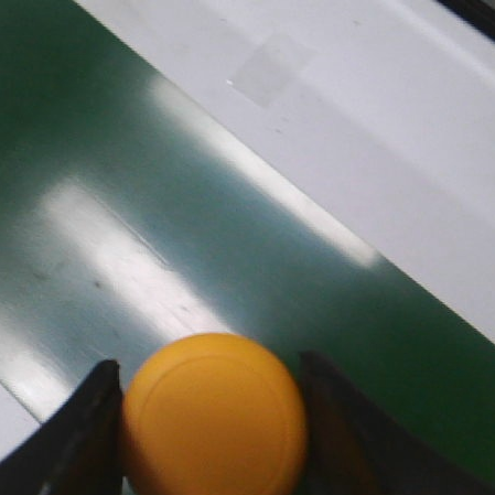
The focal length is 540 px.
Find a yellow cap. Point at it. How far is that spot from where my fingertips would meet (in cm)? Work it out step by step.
Where the fingertips would meet: at (220, 400), depth ~ 11.7 cm
Yellow cap: at (215, 430), depth ~ 9.4 cm
Ahead = object depth - fingertip depth = 9.4 - 11.7 = -2.3 cm
Right of the fingertips ~ -0.1 cm
Down from the fingertips ~ -0.1 cm
Total distance = sqrt(ahead**2 + right**2 + down**2) = sqrt((-2.3)**2 + (-0.1)**2 + (-0.1)**2) = 2.3 cm
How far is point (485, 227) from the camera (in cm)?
30.2
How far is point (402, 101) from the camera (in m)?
0.320
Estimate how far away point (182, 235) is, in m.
0.239
